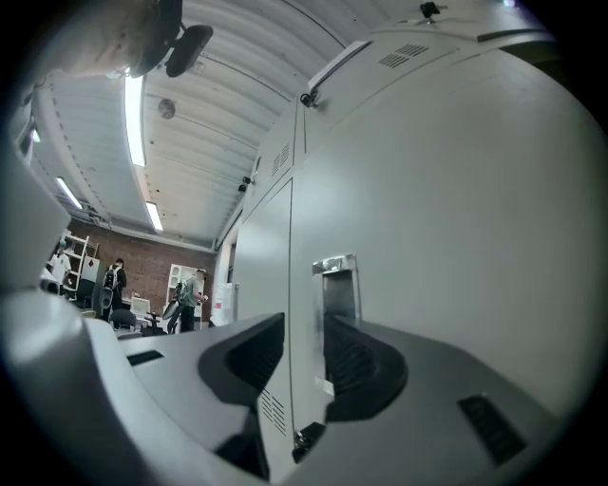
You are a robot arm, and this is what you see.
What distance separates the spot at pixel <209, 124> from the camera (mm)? 1168 mm
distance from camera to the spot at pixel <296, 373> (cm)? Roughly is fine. 12 cm
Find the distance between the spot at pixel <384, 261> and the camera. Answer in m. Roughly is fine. 0.08 m
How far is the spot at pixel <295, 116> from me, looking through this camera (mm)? 300 mm
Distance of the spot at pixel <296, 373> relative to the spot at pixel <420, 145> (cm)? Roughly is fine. 23 cm
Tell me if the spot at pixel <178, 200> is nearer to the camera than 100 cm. no
